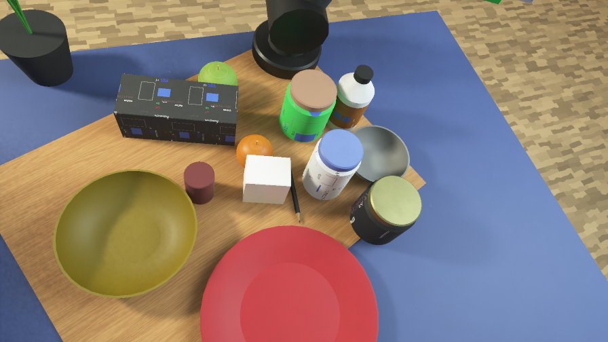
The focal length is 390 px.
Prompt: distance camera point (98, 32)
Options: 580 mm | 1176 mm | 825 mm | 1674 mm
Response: 1674 mm

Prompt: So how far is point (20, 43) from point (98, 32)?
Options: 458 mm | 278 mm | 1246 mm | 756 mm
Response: 1246 mm

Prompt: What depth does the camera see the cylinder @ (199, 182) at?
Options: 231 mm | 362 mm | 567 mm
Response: 567 mm

